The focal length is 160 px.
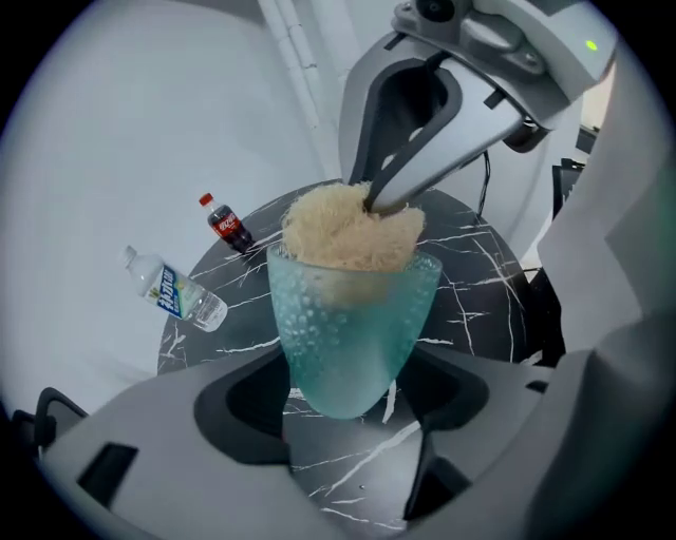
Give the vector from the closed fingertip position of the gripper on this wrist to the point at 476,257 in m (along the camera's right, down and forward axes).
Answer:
(0.193, -0.070, 0.082)

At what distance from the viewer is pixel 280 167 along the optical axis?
2.150 feet

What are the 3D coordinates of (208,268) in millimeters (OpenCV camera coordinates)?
(-373, -2, 378)

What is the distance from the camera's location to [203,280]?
0.352m

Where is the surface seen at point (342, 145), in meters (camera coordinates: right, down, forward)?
(0.002, -0.076, 0.083)

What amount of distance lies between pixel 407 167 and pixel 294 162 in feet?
2.724

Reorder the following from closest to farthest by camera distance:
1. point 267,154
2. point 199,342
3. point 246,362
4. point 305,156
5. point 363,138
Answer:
point 246,362 → point 363,138 → point 199,342 → point 267,154 → point 305,156

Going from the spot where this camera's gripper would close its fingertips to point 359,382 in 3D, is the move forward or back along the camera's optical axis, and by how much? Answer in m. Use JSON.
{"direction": "back", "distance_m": 0.051}

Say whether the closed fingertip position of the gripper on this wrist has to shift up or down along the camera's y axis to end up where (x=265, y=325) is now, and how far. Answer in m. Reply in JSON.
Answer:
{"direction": "down", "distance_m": 0.032}

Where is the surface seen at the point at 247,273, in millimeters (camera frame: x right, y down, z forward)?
(-193, 10, 306)

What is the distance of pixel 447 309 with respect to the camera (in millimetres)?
166

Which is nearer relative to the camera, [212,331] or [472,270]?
[472,270]

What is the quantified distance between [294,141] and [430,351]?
92.7 centimetres

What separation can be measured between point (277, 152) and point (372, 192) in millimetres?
793

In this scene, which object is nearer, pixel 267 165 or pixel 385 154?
pixel 385 154

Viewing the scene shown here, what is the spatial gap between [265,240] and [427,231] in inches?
13.70

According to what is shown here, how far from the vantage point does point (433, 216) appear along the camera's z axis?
0.868 ft

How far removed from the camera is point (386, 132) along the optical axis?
0.080m

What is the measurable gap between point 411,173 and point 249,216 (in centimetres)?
57.0

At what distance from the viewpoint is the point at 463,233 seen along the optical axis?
224 millimetres

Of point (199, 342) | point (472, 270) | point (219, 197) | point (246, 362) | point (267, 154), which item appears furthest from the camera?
point (267, 154)

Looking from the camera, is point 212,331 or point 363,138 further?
point 212,331

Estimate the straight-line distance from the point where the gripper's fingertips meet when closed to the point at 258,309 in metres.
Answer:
0.195

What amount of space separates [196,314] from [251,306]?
0.094m

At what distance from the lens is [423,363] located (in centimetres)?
6.0

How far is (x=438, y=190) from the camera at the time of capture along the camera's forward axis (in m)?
0.312

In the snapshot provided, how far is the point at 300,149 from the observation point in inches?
26.92
